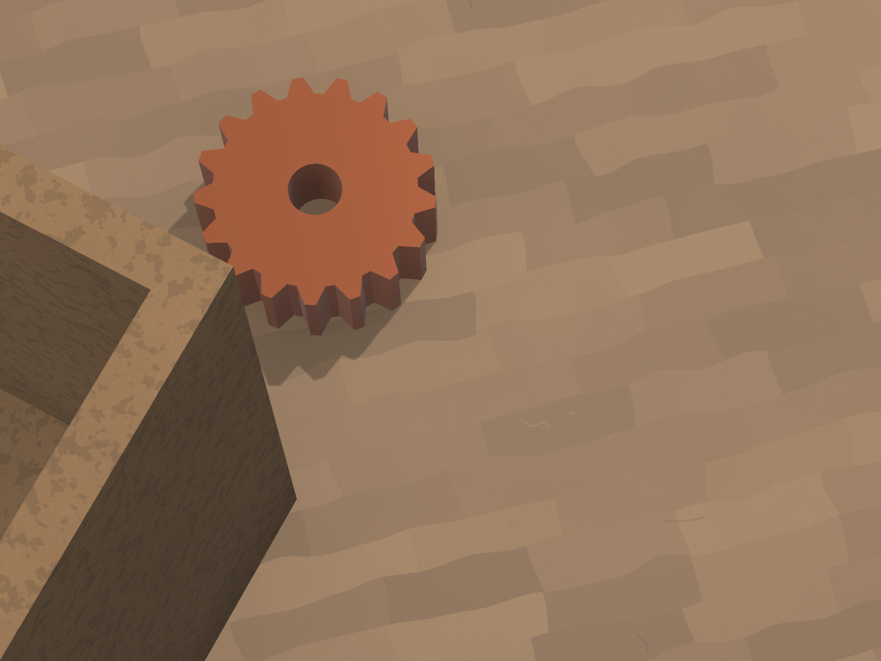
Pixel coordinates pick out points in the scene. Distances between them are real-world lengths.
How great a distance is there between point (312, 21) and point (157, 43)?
0.127ft

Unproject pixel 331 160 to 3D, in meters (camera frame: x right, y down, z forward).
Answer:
(-0.025, -0.040, 0.603)

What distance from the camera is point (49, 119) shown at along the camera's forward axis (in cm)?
63.2

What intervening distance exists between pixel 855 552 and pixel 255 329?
0.151 meters

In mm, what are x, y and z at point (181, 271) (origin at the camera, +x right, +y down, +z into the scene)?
(-44, -10, 441)

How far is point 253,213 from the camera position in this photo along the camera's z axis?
59.9cm

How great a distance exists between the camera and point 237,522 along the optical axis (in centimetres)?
55.0

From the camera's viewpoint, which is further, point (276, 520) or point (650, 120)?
point (650, 120)

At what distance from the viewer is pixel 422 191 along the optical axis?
60.0 cm

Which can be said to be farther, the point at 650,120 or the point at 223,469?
the point at 650,120

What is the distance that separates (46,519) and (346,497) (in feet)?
0.592

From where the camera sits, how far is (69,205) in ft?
1.458

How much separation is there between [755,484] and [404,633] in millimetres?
89

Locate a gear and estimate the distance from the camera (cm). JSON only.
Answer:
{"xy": [303, 169], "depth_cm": 60.4}

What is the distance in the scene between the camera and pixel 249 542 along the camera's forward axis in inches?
22.58

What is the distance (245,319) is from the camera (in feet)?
1.536

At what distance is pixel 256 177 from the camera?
602 millimetres

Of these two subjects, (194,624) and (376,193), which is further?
(376,193)
